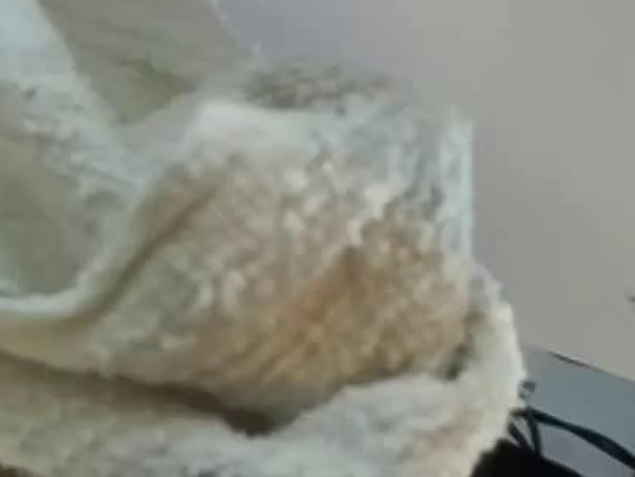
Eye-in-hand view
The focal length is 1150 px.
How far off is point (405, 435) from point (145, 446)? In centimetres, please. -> About 2.9 centimetres, straight-line.
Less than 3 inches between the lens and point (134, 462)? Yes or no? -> no
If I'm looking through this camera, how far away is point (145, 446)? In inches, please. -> 5.1 inches from the camera.
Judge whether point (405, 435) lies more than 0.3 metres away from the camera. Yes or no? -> no
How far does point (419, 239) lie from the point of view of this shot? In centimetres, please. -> I'd estimate 12.6 centimetres.
